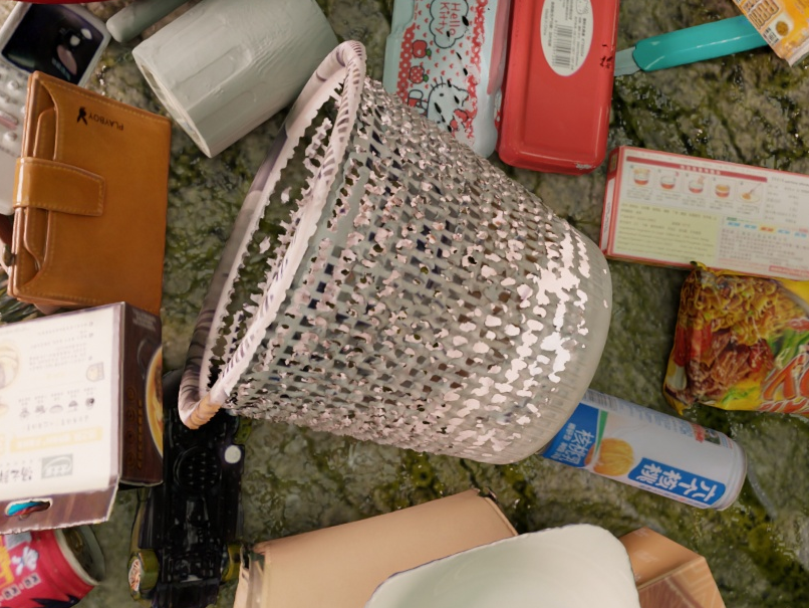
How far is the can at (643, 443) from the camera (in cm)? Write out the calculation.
Edge pixels: (564, 424), (743, 482)
Real size ≈ 12.6 cm
Size in pixels = sqrt((743 - 564)^2 + (482 - 424)^2) = 188 px
Focal length ≈ 920 px
Distance = focal length * real size / size in pixels = 920 * 12.6 / 188 = 61.7 cm
